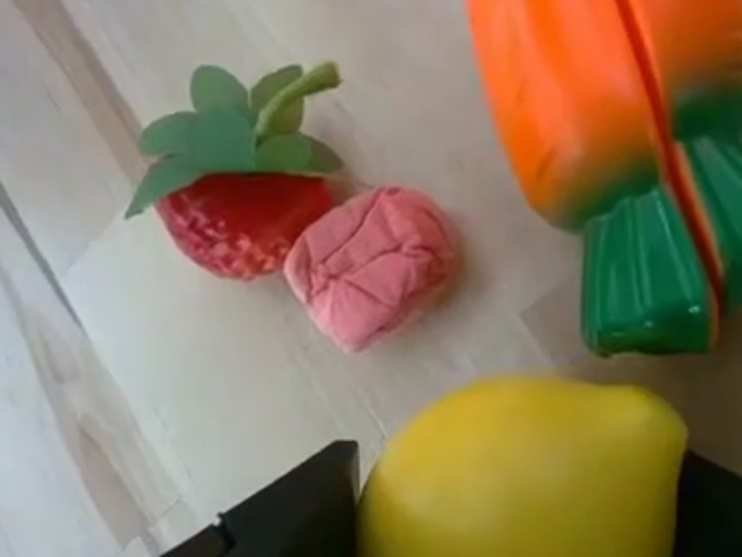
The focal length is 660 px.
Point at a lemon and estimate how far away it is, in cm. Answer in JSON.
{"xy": [511, 533], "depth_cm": 9.0}
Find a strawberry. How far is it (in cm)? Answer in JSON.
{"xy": [236, 198], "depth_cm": 12.4}
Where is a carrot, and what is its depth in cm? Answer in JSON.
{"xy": [639, 125], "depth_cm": 8.8}
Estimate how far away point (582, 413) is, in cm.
9.5
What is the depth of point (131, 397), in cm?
18.4
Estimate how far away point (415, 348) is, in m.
0.15
